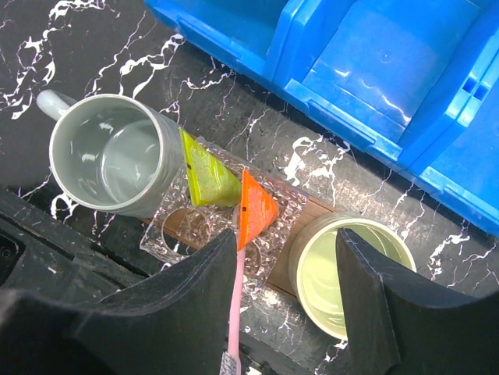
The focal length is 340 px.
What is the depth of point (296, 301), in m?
0.360
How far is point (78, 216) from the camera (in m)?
0.367
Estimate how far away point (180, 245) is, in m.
0.263
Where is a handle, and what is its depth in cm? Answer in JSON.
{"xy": [53, 101], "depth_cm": 26.8}
